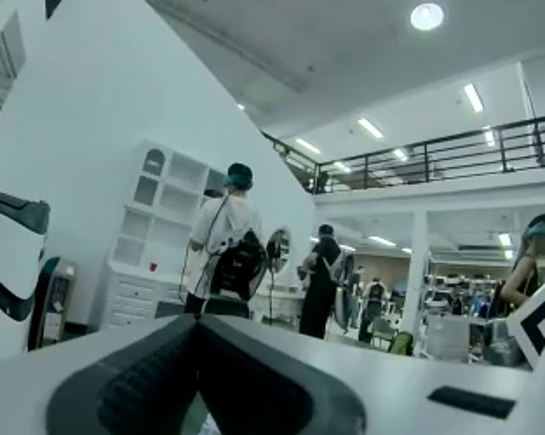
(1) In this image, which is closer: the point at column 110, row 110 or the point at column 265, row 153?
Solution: the point at column 110, row 110
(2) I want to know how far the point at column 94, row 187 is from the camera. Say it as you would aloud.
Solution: one hundred eighty-six centimetres
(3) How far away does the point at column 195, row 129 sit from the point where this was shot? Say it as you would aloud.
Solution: two hundred fifty-two centimetres
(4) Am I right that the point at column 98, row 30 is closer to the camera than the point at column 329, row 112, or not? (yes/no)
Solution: yes
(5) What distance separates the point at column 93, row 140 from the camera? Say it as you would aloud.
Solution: one hundred eighty-three centimetres
